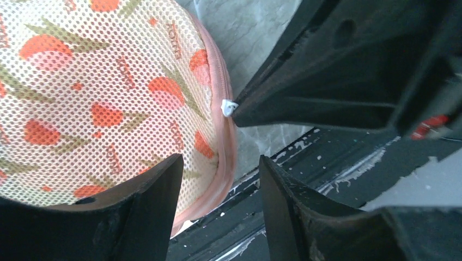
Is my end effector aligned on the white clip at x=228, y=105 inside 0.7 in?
No
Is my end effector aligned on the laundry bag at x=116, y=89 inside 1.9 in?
No
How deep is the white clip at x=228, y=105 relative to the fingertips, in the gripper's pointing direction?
That'd be 1.6 cm.
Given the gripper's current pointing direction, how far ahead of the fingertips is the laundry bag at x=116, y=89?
Something like 4.4 cm.
